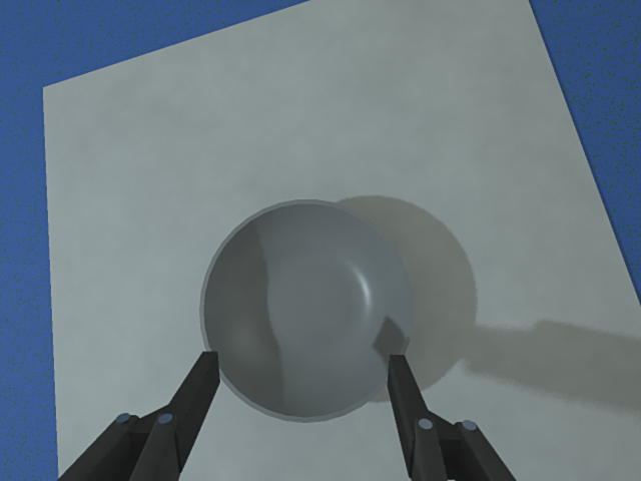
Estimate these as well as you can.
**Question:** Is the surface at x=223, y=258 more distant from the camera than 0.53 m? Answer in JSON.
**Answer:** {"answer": false}

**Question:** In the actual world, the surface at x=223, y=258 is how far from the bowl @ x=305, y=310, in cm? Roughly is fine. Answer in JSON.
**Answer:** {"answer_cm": 7}

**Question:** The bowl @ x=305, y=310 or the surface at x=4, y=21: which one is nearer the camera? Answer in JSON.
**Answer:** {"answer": "bowl @ x=305, y=310"}

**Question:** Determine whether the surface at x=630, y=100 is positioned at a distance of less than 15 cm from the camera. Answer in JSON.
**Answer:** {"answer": false}

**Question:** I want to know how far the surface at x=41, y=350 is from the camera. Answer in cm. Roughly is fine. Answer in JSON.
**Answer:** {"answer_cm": 29}

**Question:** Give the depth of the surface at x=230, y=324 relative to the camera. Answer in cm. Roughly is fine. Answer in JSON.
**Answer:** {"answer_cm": 24}

